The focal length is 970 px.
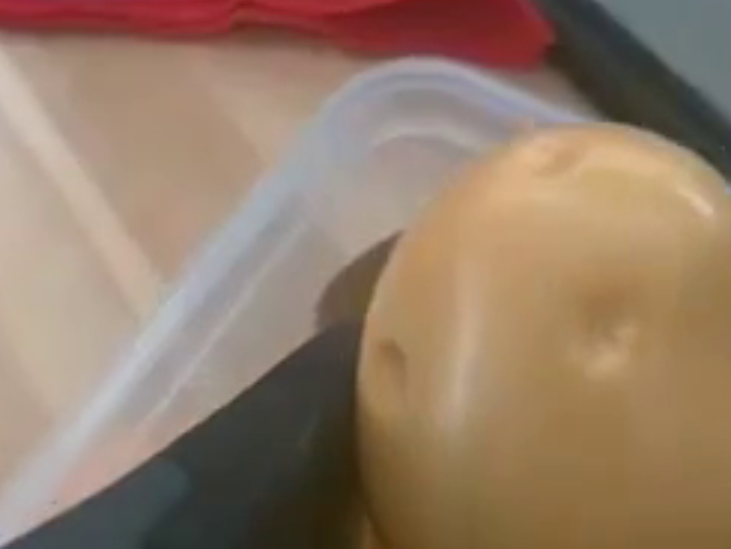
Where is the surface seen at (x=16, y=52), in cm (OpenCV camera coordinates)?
(-11.6, -7.5, 33.9)

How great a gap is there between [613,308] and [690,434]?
0.012 m

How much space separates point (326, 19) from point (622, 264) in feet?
0.865

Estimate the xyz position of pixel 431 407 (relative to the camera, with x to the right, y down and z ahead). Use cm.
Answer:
(0.6, 1.1, 8.1)

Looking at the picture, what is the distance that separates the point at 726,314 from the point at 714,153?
22.4 cm

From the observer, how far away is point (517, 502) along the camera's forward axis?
8.0cm

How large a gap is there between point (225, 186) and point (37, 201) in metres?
0.056

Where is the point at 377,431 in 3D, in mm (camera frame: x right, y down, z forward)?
(1, 14, 86)

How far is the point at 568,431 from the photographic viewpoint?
0.259 feet

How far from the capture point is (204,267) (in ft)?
0.767

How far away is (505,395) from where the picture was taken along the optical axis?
79 millimetres

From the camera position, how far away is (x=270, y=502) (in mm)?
68

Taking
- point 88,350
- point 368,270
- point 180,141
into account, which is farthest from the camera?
point 180,141

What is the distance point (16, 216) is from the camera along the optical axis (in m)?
0.306

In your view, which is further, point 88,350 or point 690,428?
point 88,350

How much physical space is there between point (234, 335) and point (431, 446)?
0.552 ft

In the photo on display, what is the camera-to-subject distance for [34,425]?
0.273m

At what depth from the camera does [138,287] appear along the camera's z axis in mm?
292

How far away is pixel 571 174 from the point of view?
85mm

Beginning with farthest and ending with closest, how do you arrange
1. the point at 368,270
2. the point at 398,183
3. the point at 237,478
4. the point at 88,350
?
the point at 88,350, the point at 398,183, the point at 368,270, the point at 237,478

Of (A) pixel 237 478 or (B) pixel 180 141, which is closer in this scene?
(A) pixel 237 478
